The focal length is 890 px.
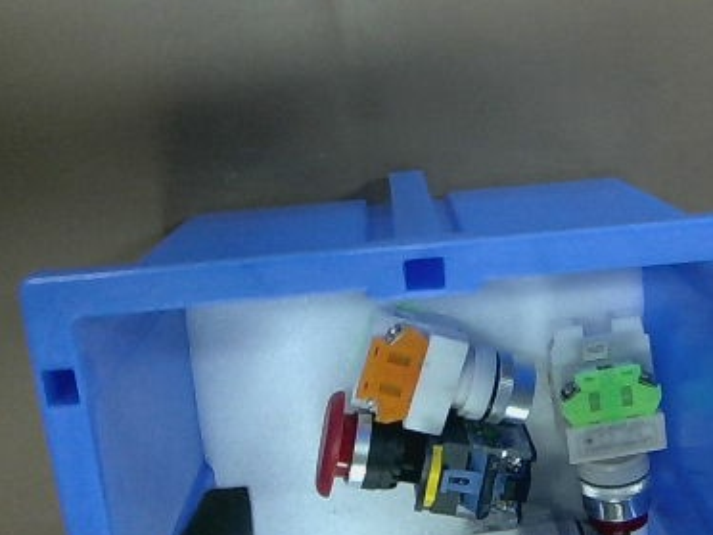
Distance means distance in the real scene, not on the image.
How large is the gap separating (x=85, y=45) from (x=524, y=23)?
0.172 meters

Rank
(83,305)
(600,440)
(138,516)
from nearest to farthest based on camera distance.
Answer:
(83,305)
(138,516)
(600,440)

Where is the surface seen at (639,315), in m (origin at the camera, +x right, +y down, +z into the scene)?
(0.116, 0.020, 0.357)

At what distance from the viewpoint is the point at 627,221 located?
23.5 cm

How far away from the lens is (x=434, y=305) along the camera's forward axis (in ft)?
1.202

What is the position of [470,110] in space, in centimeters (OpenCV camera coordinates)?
(4.6, -6.3, 35.3)

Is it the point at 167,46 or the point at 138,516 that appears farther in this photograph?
the point at 167,46

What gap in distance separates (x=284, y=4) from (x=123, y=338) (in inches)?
5.69

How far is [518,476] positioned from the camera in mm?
348

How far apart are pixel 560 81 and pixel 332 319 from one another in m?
0.134

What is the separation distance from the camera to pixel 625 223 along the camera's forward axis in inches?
9.10

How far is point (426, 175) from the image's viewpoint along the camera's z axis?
1.179 feet

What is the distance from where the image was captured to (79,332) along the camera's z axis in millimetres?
246

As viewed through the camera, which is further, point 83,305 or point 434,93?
point 434,93

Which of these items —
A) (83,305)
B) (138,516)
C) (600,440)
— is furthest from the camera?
(600,440)

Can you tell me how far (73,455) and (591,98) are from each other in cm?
23.1

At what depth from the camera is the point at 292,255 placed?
9.22 inches

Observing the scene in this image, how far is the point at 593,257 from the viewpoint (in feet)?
0.762

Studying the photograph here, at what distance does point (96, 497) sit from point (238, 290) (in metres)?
0.072

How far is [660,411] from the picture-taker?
1.076 feet

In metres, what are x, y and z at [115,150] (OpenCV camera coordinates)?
(-0.095, -0.047, 0.361)

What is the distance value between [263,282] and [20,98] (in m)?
0.175

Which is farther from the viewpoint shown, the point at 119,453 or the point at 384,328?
the point at 384,328
